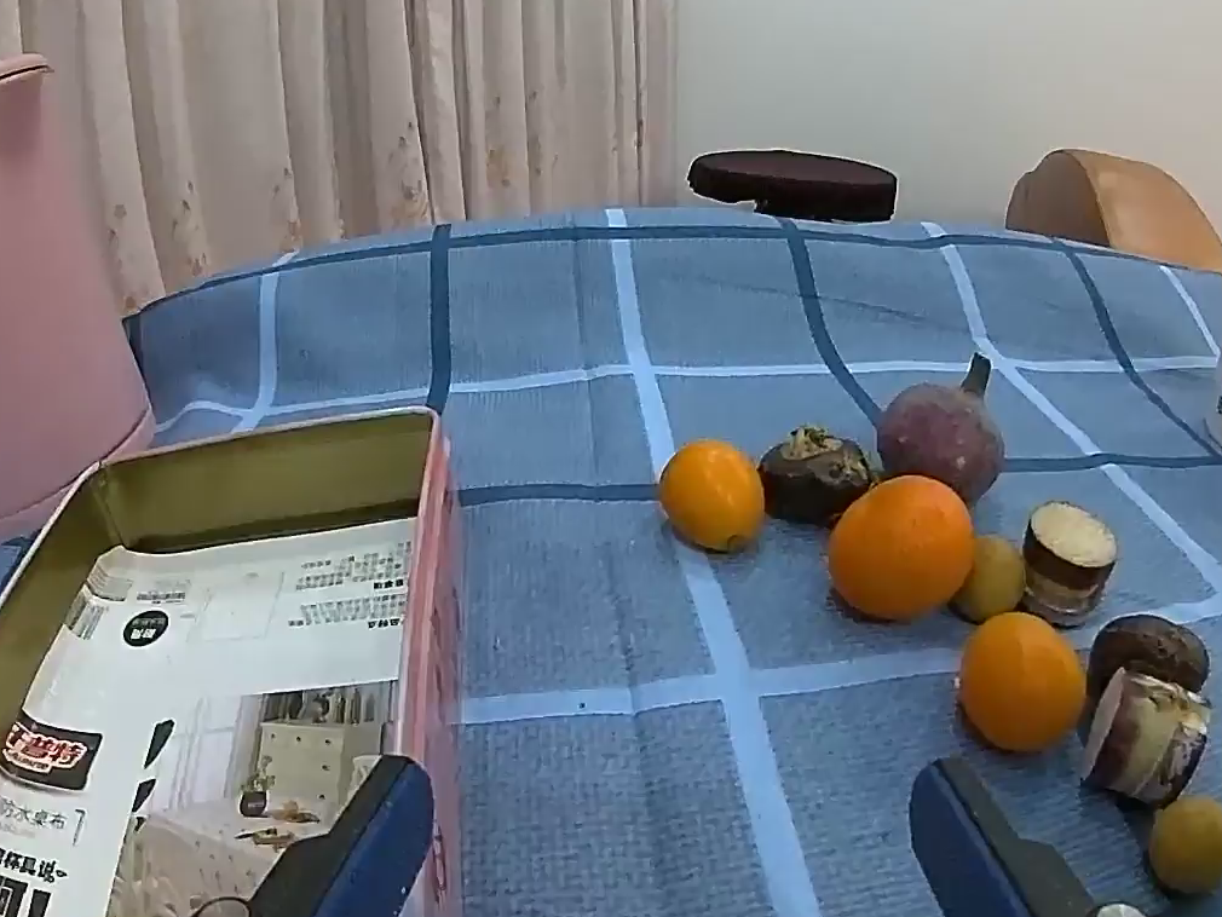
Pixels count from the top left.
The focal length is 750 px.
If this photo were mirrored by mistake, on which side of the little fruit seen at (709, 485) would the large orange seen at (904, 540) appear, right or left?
Left
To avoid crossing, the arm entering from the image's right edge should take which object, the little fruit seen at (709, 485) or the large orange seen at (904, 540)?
The large orange
